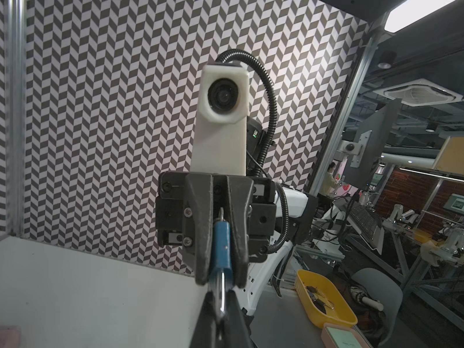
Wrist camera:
(1) In 3D, how far are the fingertips from the bright silver shackle at [221, 289]? Report lengths in inches. Digits only.
Solution: 0.7
(2) What's the planar correction from the current tool axis to the blue padlock at [221, 246]? Report lengths in inches. Digits only. Count right and up as positive.
Solution: 0.2, 0.9
(3) I need the approach-axis distance from the fingertips to the blue padlock at [221, 246]. Report lengths in inches. Digits only.
Solution: 0.5
